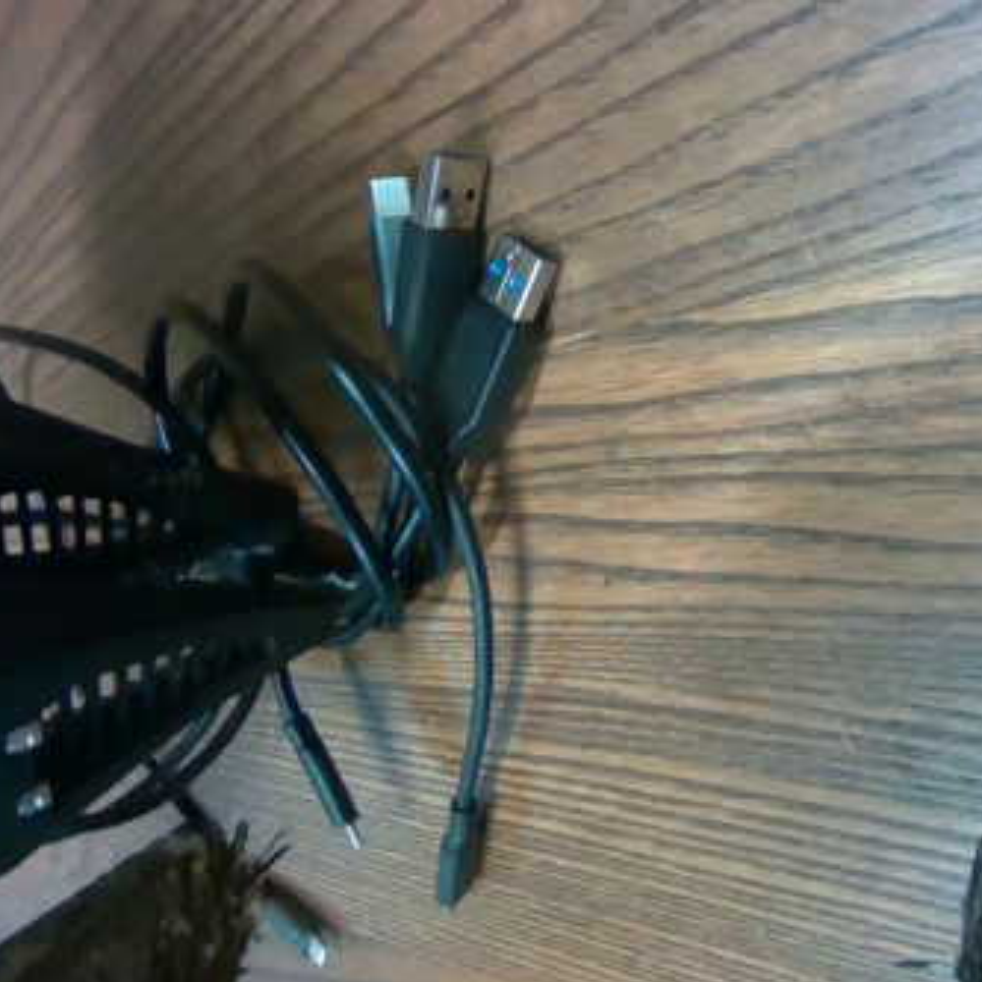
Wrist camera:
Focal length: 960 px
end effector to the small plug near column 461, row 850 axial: 11.3 centimetres
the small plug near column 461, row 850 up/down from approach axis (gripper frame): Down: 10.4 centimetres
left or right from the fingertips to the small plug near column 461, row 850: Left
